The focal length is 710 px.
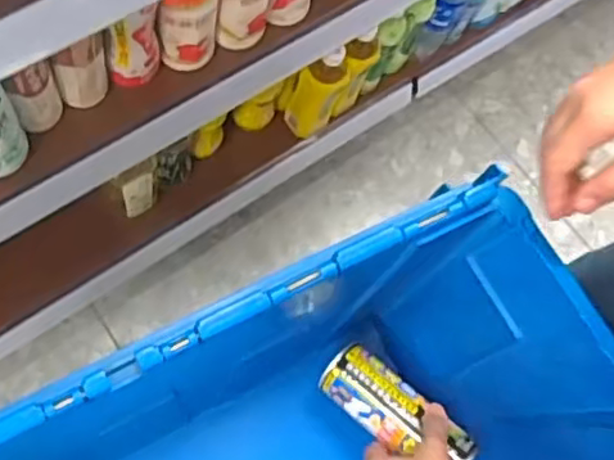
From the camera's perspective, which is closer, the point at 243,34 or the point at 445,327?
the point at 445,327

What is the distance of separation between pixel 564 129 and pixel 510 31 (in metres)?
0.923

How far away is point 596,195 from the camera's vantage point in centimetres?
44.8

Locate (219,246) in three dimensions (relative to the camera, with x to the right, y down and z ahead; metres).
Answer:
(-0.151, 0.027, 1.218)

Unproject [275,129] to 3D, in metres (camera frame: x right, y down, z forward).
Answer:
(-0.051, -0.161, 1.131)

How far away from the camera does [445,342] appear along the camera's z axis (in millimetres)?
661

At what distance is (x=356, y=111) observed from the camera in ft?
3.831

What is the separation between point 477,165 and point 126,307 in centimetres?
68.6

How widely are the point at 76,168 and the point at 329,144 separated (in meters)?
0.503

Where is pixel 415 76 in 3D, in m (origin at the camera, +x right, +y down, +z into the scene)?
(0.177, -0.256, 1.206)

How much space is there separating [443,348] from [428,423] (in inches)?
3.37

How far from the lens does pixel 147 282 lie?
1178 mm

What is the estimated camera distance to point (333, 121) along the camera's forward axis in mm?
1143

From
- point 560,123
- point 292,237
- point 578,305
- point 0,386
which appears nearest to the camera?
point 560,123

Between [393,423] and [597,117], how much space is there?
12.45 inches

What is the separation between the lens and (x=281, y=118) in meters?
1.136

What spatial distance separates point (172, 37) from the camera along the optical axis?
75.4 cm

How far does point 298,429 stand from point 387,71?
26.34 inches

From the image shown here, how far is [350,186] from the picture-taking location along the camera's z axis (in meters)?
1.283

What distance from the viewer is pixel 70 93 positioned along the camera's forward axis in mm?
774

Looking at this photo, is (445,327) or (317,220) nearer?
(445,327)

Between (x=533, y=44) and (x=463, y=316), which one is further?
(x=533, y=44)

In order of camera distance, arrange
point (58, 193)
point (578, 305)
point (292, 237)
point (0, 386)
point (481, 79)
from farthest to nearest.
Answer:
point (481, 79), point (292, 237), point (0, 386), point (58, 193), point (578, 305)
